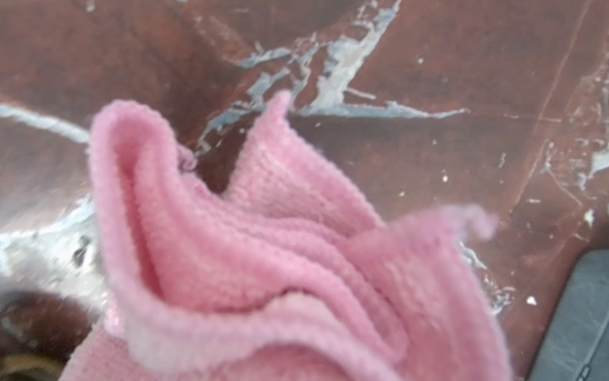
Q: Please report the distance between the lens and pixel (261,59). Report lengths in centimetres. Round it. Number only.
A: 10
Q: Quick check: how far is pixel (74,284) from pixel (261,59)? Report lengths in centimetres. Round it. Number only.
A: 10
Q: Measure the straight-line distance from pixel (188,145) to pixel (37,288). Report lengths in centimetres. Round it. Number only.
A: 7
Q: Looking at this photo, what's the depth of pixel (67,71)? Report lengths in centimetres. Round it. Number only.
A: 8
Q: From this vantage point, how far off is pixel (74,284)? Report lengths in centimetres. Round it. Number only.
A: 11
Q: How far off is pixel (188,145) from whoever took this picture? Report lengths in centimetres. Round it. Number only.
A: 10
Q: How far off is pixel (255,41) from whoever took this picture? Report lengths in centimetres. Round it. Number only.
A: 10
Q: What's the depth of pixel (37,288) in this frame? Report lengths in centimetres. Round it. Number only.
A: 10
